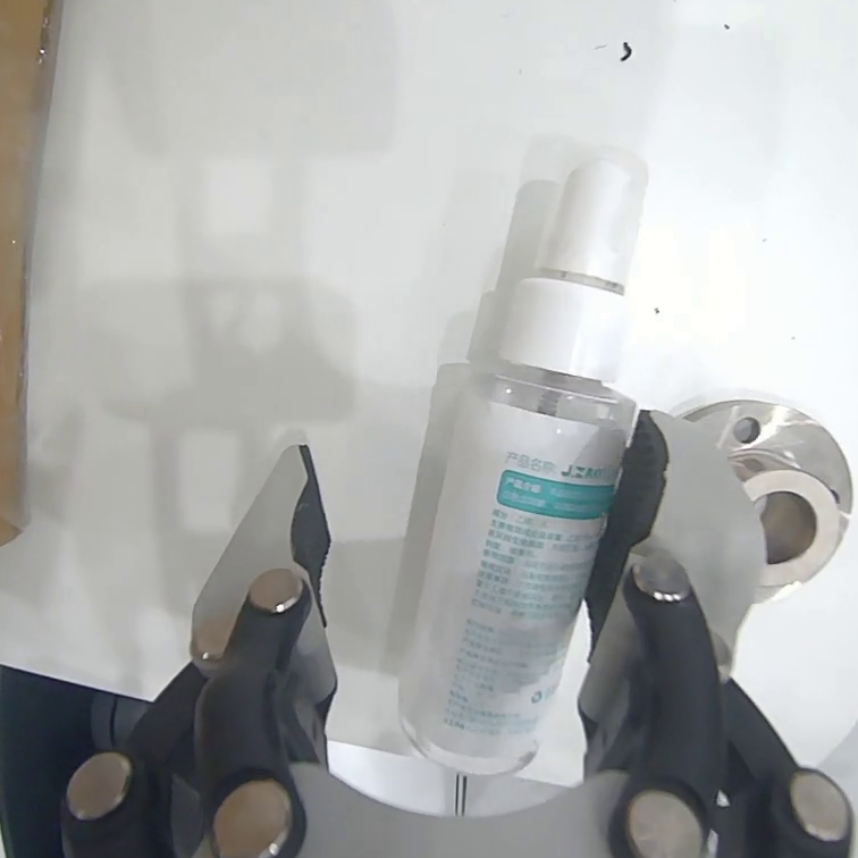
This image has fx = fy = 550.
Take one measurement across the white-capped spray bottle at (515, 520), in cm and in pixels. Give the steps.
Real size ≈ 13.7 cm
Endpoints: (446, 765), (617, 161)
Size in the image = √((617 − 446)² + (765 − 161)²) = 628 px
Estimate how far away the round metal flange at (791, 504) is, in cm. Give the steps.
Real size ≈ 4.9 cm
Endpoints: (749, 399), (818, 570)
Size in the image = √((818 − 749)² + (570 − 399)²) = 184 px
Distance from the camera = focal length × real size / size in the image = 550 × 4.9 / 184 = 14.6 cm
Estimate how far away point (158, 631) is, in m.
0.168
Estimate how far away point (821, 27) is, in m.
0.121
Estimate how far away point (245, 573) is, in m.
0.091
